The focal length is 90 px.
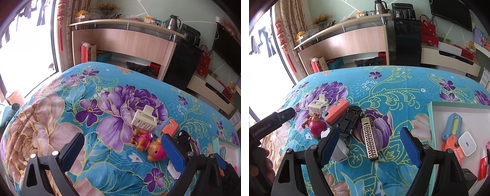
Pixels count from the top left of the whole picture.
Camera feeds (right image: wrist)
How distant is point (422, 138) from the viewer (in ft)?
0.454

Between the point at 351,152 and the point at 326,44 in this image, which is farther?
the point at 326,44

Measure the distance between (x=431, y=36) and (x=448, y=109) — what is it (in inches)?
52.73

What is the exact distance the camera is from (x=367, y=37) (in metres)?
1.066

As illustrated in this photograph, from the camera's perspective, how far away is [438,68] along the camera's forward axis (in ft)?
3.362

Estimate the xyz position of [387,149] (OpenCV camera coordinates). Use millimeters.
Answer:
(31, 78, 143)

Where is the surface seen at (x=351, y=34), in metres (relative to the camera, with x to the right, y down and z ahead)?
(-0.258, -1.008, 1.052)

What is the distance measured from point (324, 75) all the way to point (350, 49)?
1.113 m

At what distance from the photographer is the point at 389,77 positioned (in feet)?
0.902

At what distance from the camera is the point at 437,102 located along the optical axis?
15.5cm

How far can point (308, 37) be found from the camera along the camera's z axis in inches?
35.58

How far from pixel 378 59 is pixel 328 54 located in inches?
35.97

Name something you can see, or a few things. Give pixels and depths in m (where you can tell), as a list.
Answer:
- white charger (466,145)
- coral case (337,111): 0.196 m
- gold patterned bar (370,139): 0.143 m
- pink toy dog (314,124): 0.159 m
- black toy car (350,120): 0.171 m

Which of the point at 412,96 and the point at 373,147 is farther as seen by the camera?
the point at 412,96

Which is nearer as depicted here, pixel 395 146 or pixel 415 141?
pixel 415 141

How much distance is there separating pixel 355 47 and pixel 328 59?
0.563 metres

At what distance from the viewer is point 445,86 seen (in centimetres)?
21.1

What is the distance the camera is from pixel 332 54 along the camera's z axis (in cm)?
136.0
